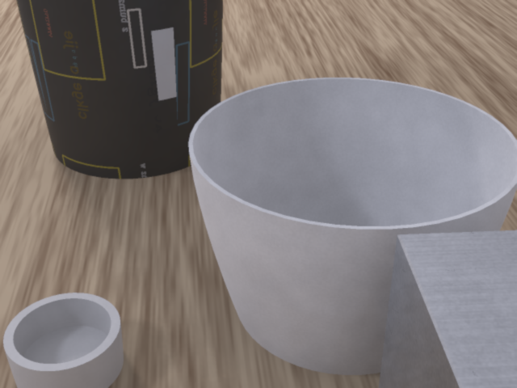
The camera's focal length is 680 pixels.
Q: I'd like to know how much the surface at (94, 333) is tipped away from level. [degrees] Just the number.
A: 1
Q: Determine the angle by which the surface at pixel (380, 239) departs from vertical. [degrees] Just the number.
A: 5
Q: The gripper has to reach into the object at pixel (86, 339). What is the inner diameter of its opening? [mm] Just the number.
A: 32
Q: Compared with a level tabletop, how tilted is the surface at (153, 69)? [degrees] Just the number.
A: 87
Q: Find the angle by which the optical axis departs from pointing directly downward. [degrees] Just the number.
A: 59
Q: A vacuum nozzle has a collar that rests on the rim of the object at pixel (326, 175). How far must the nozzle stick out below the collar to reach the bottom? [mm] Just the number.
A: 67
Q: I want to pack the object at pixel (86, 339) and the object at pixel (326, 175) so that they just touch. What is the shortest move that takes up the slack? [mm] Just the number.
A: 38
